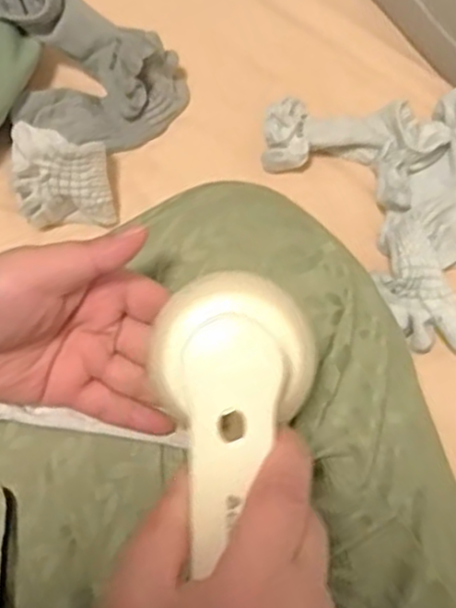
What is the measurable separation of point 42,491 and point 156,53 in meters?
0.407

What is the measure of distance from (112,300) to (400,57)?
1.505ft

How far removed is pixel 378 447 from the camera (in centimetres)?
41.1

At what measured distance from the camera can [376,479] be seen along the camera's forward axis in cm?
41.2

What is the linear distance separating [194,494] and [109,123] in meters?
0.436

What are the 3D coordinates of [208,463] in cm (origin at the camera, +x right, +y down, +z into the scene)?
(-0.8, 6.3, 29.6)

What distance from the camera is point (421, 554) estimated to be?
1.385 feet

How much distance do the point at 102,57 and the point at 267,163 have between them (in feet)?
0.577

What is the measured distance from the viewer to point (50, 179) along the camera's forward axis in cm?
56.8

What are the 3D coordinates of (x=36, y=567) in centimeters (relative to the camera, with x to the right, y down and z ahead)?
(-9.8, 13.3, 37.8)

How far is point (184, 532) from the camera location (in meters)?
0.291

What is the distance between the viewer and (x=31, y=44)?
0.634m

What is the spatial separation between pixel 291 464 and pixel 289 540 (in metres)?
0.028

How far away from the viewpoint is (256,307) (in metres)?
0.322

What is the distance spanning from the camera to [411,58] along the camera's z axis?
0.681 m

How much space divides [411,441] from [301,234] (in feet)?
0.437

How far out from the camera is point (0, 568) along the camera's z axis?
1.194 feet

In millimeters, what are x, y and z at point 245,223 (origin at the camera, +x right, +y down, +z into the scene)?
(10, -47, 411)
